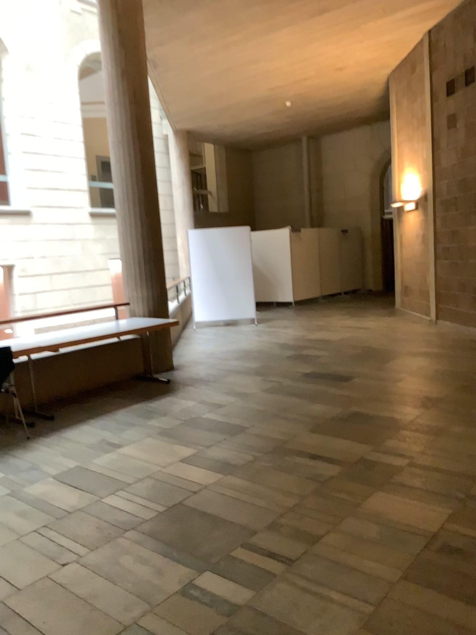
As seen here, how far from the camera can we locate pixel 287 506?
300 centimetres

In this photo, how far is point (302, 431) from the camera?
13.8ft

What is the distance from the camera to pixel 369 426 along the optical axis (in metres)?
4.20

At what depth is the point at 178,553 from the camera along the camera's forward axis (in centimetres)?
260

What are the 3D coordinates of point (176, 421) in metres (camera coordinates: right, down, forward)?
(-0.55, 0.93, 4.68)

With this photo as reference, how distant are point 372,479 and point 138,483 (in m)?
1.48

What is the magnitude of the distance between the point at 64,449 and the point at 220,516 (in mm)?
1734

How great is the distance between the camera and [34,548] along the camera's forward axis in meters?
2.74

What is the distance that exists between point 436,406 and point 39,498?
3.19m

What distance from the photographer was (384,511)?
9.39 ft

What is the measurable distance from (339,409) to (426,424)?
0.78 metres

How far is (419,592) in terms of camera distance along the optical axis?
220 cm

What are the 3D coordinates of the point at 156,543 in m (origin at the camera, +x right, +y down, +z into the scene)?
(-0.42, 1.16, 2.70)

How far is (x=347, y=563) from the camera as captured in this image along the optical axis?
2426 mm

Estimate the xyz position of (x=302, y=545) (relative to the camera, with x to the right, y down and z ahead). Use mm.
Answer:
(310, 1122, 2590)

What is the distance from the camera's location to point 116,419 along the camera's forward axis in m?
4.82
